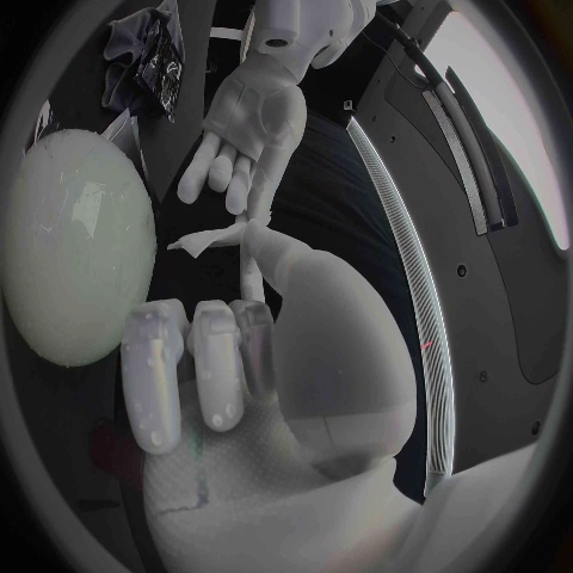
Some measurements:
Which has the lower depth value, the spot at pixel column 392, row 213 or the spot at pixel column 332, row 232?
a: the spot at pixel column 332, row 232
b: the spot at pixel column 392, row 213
a: the spot at pixel column 332, row 232
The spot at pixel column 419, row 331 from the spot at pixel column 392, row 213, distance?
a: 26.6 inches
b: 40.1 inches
b: 40.1 inches
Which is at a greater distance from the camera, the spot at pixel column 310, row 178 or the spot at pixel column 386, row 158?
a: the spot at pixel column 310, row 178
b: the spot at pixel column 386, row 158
b: the spot at pixel column 386, row 158
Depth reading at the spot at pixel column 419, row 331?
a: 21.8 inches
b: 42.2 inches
b: 42.2 inches
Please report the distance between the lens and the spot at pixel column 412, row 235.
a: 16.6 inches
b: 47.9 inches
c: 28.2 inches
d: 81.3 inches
b: 47.9 inches
